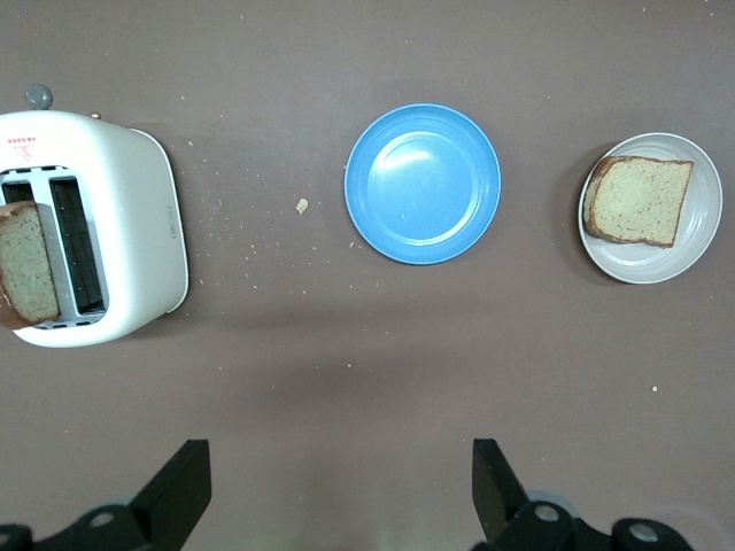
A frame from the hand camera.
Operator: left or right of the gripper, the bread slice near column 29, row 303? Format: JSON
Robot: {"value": "left"}
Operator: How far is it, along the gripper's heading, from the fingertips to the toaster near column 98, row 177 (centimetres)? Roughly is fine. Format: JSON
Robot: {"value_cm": 25}
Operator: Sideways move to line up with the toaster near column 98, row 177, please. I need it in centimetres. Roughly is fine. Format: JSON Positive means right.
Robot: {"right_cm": -24}
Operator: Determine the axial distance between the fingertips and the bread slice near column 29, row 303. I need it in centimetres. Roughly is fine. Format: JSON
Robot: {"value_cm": 22}
